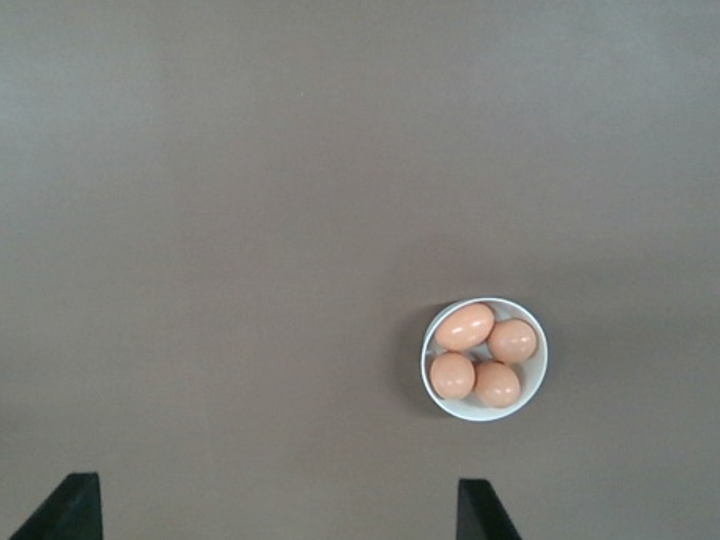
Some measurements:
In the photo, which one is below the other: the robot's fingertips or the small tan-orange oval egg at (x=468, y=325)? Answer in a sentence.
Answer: The robot's fingertips appear below the small tan-orange oval egg at (x=468, y=325) in the photo.
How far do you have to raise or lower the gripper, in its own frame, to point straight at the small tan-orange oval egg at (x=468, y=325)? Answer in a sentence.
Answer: Shift 38 millimetres down.
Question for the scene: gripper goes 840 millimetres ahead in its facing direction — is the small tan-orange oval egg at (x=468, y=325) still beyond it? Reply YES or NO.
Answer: NO
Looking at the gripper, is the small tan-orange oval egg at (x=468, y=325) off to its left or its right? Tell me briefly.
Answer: Right.
